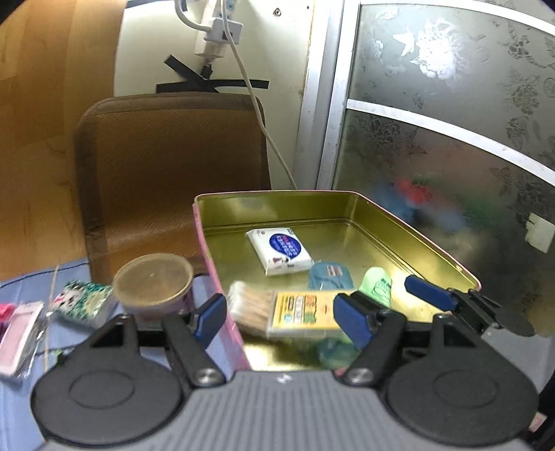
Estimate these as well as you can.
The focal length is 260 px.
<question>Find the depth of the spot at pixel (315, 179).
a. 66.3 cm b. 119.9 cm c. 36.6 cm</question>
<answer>a</answer>
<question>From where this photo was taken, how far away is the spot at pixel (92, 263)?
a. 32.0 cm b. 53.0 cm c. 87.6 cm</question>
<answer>a</answer>
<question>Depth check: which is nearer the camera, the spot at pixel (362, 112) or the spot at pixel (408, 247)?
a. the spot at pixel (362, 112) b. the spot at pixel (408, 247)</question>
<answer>b</answer>
